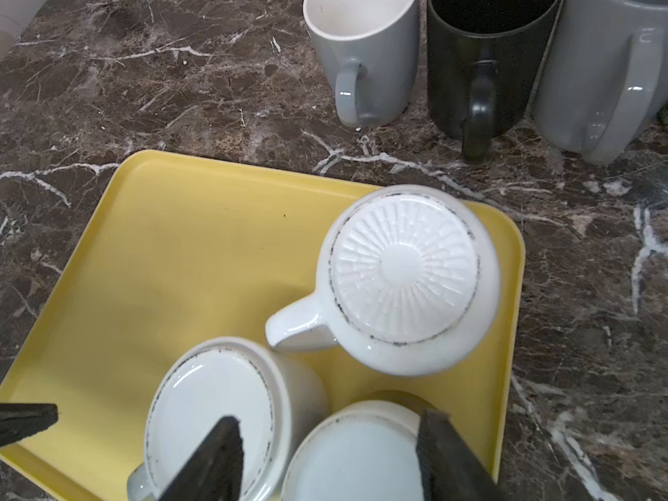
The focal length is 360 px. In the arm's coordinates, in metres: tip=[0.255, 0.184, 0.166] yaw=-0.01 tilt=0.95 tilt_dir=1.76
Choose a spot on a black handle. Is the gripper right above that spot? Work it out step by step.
Black handle: at (480, 105)
Where the gripper would land: (362, 426)
Error right in the picture ≈ 0.076 m
Error up in the picture ≈ 0.162 m
Picture right, in the arm's axes = (cos(yaw), sin(yaw)) = (cos(-0.01), sin(-0.01)) = (1.000, -0.010)
Picture up, in the arm's axes = (-sin(yaw), cos(yaw)) = (0.010, 1.000)
Move = error right * picture right + error up * picture up = 0.076 * (1.000, -0.010) + 0.162 * (0.010, 1.000) = (0.078, 0.161) m
Goal = tip + move = (0.255, 0.184) + (0.078, 0.161) = (0.333, 0.345) m
Distance to move = sqrt(0.078^2 + 0.161^2) = 0.179 m
Lined up (within 0.02 m)? 0.179 >= 0.02, so no
